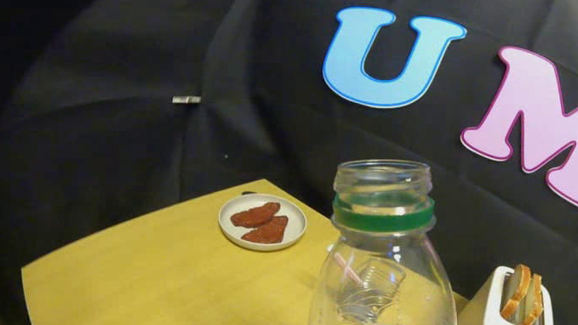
Which of point (x=199, y=270) and the yellow wooden table at pixel (x=174, y=296) is the camera farther from?
point (x=199, y=270)
Estimate the distance from the camera to point (x=274, y=245). [cm]
55.3
Which is at a greater distance from the camera, point (x=403, y=282) or point (x=237, y=115)?
point (x=237, y=115)
